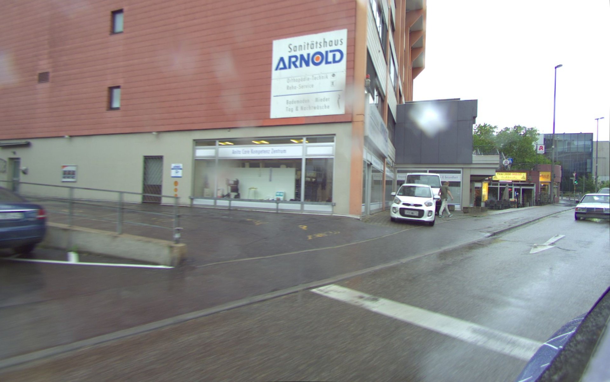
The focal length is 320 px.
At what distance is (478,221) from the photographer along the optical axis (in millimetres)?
13185

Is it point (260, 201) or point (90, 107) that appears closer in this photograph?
point (260, 201)

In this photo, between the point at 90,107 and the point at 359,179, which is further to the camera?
the point at 90,107

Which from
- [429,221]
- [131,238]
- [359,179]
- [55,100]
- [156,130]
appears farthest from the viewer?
[55,100]

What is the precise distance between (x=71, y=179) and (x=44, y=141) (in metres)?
3.17

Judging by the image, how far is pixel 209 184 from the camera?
14.7 metres

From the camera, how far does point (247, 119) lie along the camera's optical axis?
12.9 metres

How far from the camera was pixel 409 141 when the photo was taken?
80.4 ft

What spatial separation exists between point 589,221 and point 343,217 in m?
12.6

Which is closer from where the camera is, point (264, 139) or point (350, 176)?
point (350, 176)

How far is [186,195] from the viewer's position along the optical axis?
46.0 ft

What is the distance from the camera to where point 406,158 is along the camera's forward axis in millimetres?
24538

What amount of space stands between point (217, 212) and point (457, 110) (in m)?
19.8

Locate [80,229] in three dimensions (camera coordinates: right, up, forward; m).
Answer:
(-4.81, -0.88, 6.89)

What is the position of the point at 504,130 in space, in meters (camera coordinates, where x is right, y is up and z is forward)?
(45.08, 11.97, 69.75)

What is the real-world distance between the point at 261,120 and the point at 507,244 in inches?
362

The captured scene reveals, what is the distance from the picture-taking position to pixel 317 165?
64.4 feet

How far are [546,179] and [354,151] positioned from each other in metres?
31.7

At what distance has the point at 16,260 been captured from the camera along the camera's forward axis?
6051 millimetres

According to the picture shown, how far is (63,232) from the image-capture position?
702cm

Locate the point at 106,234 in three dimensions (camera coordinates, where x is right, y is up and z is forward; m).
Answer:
(-4.02, -0.94, 6.52)

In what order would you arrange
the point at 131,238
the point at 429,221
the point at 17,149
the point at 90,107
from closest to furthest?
the point at 131,238, the point at 429,221, the point at 90,107, the point at 17,149

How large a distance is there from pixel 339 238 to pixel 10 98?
22.1 meters
